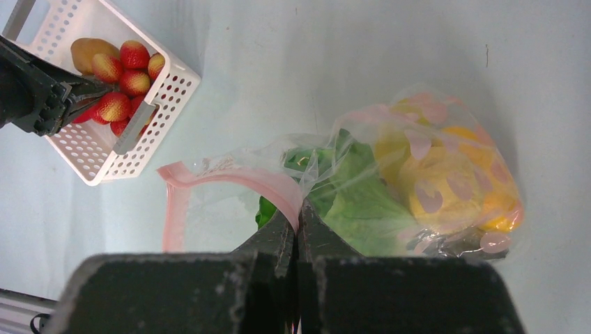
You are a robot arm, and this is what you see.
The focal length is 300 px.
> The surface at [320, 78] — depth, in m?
0.391
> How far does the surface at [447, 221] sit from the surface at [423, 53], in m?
0.206
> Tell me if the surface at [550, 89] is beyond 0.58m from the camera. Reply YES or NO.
NO
